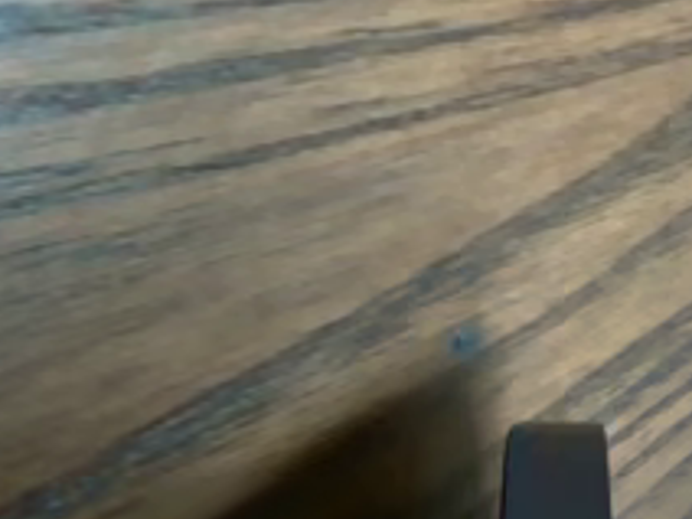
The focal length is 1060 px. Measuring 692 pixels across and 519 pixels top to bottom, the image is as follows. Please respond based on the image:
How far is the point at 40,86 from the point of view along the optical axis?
0.206 feet

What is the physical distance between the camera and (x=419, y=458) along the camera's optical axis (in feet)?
0.303

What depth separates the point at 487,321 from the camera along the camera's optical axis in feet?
0.302

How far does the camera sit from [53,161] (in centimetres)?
6.5

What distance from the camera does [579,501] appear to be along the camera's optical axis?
0.272 feet

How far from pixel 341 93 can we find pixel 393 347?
2.2 cm

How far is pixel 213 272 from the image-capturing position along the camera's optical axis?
0.074 m

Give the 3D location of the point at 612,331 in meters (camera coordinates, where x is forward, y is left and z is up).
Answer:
(0.104, -0.027, -0.007)

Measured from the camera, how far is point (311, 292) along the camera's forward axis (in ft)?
0.260

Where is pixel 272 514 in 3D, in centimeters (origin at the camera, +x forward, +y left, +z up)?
(8.5, 0.5, -1.9)

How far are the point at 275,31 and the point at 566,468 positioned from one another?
0.042m

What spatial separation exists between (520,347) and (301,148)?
32 mm

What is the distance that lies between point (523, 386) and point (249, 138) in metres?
0.040

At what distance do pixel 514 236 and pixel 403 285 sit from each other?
1.2 cm

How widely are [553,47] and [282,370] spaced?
0.034 metres

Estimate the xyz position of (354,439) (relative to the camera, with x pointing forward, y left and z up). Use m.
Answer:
(0.087, -0.001, -0.014)

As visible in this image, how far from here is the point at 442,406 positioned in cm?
9.2

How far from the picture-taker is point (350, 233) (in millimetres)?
79
